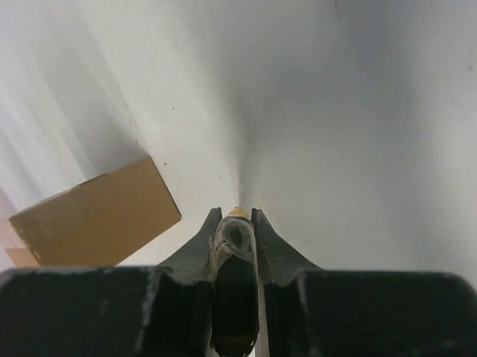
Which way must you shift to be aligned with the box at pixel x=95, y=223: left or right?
Left.
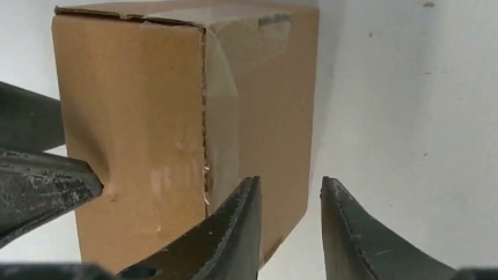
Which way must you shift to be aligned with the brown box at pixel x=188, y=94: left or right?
Left.
